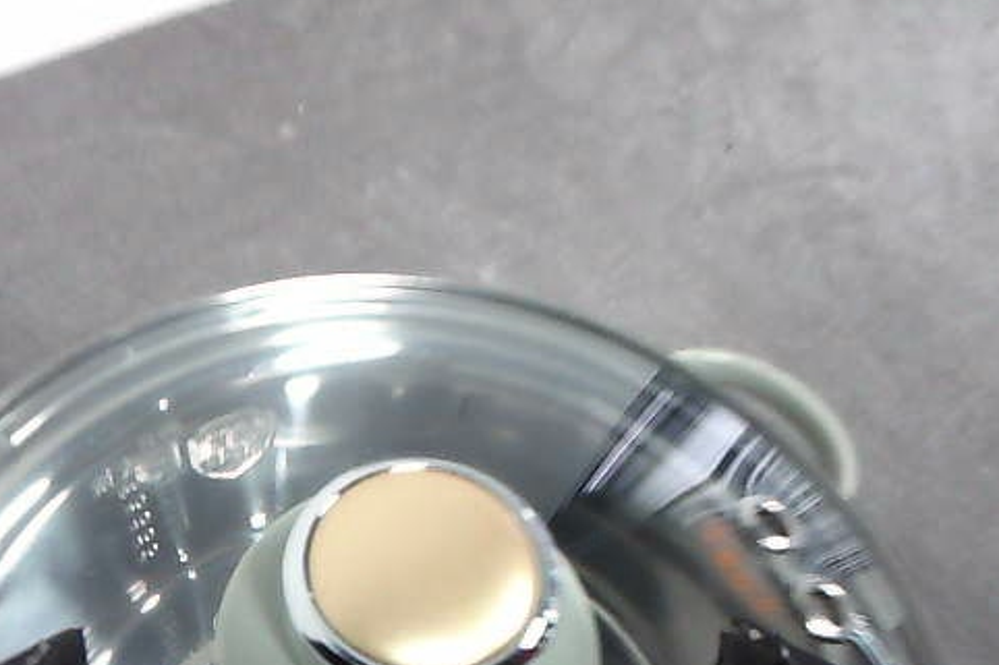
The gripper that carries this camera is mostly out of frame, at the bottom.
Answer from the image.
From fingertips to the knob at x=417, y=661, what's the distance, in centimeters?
Around 2.0 cm
